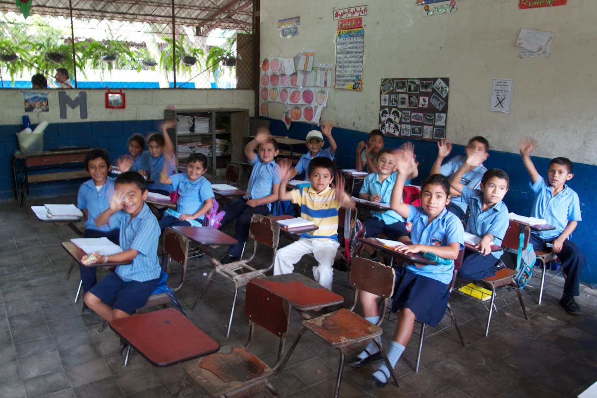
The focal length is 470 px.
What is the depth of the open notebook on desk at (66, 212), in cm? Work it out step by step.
Edge pixels: (47, 211), (81, 211)
Real size ≈ 24.5 cm
Size in the image = 81 − 47 = 34 px
Depth = focal length × real size ÷ size in the image = 470 × 24.5 ÷ 34 = 338.7 cm
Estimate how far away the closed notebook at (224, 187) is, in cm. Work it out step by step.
Edge pixels: (211, 187), (236, 187)
Real size ≈ 24.9 cm
Size in the image = 236 − 211 = 25 px
Depth = focal length × real size ÷ size in the image = 470 × 24.9 ÷ 25 = 468.1 cm
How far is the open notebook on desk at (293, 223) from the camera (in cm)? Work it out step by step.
Edge pixels: (280, 225), (312, 221)
Real size ≈ 23.9 cm
Size in the image = √((312 − 280)² + (225 − 221)²) = 32 px
Depth = focal length × real size ÷ size in the image = 470 × 23.9 ÷ 32 = 351.0 cm
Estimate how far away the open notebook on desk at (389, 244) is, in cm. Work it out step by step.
Edge pixels: (375, 239), (405, 244)
Real size ≈ 19.3 cm
Size in the image = √((405 − 375)² + (244 − 239)²) = 30 px
Depth = focal length × real size ÷ size in the image = 470 × 19.3 ÷ 30 = 302.4 cm
